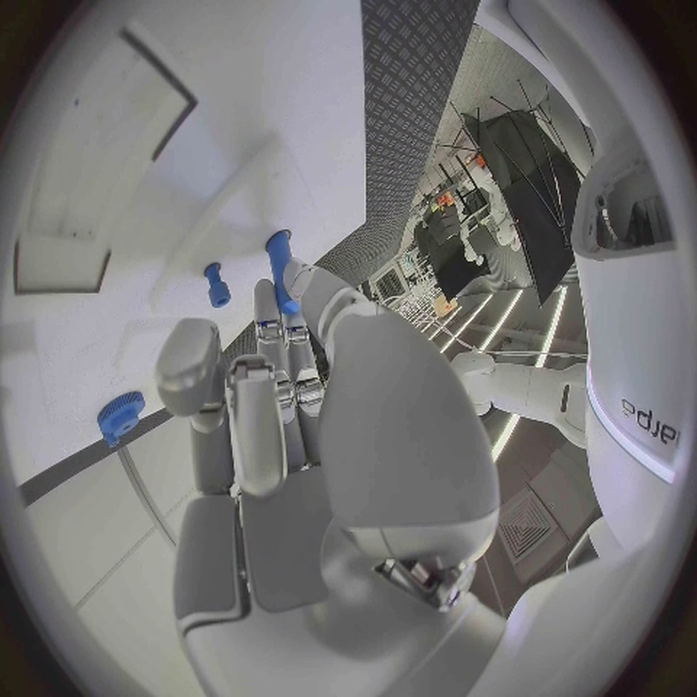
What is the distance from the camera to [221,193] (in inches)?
2.70

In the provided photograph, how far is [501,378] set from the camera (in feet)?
1.09

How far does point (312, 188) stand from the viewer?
0.351 ft

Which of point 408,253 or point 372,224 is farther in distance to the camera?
point 408,253

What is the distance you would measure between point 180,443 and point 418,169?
3.912ft

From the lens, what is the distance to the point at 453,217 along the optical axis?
1.39 meters

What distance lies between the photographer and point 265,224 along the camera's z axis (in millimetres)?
109

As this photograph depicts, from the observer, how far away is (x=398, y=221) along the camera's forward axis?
11.46 inches

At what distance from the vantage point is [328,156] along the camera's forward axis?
0.09 meters

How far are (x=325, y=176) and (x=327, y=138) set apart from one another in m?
0.03

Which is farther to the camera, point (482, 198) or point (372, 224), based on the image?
point (482, 198)

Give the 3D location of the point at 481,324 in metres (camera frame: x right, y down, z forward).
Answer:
(2.498, -0.327, 2.973)

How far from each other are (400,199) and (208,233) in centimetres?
22.4

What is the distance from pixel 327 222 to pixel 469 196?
236.0cm

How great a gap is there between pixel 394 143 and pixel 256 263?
0.14 m

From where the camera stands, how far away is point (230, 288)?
140mm

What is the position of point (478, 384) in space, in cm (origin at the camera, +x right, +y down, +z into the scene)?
(29.6, 6.4, 36.0)

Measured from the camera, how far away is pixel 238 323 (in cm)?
21.0

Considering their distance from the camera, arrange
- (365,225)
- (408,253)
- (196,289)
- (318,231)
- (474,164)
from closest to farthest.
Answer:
(196,289)
(318,231)
(365,225)
(474,164)
(408,253)

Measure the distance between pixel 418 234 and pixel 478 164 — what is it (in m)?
1.05

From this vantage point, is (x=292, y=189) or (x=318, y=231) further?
(x=318, y=231)

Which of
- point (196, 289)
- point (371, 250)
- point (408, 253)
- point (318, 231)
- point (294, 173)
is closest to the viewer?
point (294, 173)

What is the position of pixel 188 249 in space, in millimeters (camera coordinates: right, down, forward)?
(-81, -42, 79)
